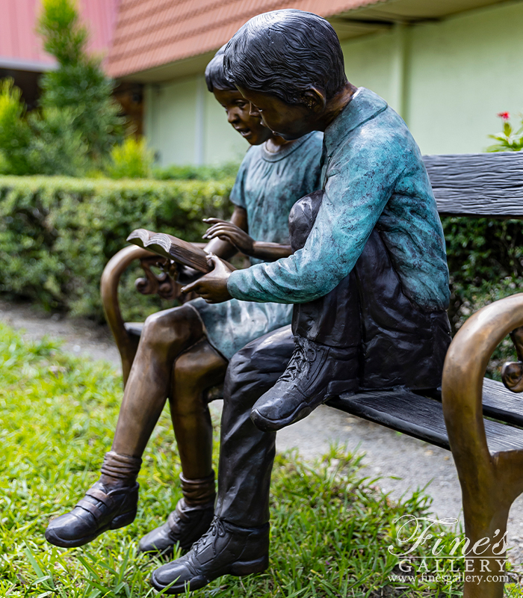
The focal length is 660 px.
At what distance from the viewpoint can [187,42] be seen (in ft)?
24.6

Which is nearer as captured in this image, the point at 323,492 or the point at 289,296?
the point at 289,296

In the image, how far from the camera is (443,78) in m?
5.50

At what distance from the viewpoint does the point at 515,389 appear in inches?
54.8

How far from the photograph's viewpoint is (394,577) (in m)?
2.11

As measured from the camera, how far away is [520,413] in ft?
5.23

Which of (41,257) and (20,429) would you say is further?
(41,257)

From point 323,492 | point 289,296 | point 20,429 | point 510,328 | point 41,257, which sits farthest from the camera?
point 41,257

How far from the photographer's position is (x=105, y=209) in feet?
16.3

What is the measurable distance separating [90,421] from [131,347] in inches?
38.1

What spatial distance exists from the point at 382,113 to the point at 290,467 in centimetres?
179

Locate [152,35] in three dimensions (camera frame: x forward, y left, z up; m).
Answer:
(8.47, 1.38, 3.35)

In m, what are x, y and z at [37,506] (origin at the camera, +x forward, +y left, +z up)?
(2.47, 0.83, -0.77)

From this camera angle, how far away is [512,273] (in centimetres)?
284

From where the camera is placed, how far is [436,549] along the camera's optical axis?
220 cm

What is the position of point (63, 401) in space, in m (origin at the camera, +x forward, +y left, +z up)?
(3.64, 1.08, -0.56)

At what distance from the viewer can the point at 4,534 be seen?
7.38 feet

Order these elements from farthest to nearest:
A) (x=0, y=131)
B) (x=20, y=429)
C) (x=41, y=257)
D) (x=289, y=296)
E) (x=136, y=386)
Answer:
(x=0, y=131)
(x=41, y=257)
(x=20, y=429)
(x=136, y=386)
(x=289, y=296)

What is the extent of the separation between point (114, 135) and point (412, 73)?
16.0 ft

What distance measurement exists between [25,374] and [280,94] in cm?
303

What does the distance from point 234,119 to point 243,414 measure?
93 cm

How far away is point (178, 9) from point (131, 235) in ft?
22.2

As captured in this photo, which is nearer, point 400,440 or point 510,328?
point 510,328
